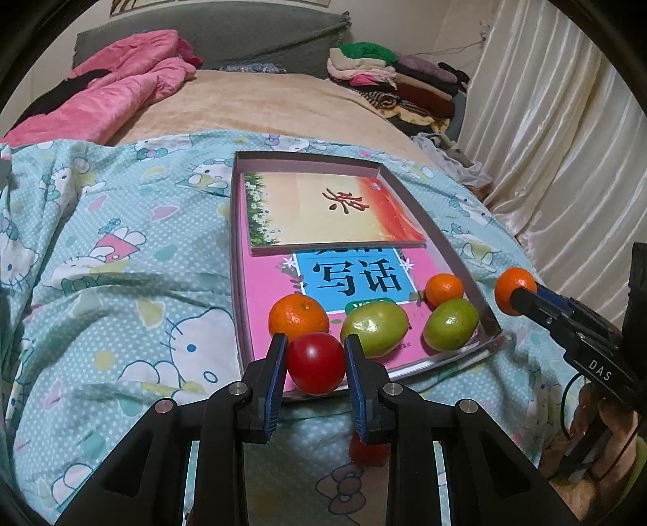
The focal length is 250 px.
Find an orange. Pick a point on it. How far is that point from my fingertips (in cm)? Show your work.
Where the fingertips would meet: at (318, 342), depth ≈ 13.1 cm
Orange: at (297, 314), depth ≈ 15.6 cm
Ahead = object depth − fingertip depth = 15.6 − 13.1 = 2.5 cm
Right of the fingertips ≈ -1.3 cm
Down from the fingertips ≈ -1.1 cm
Straight-line distance = √(ahead² + right² + down²) = √(2.5² + (-1.3)² + (-1.1)²) = 3.0 cm
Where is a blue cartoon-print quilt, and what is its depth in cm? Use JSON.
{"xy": [115, 311], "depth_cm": 15.1}
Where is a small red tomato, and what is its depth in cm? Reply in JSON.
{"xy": [315, 355], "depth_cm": 10.5}
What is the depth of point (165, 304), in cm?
17.0
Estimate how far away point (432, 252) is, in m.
0.277
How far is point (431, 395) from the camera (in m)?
0.178
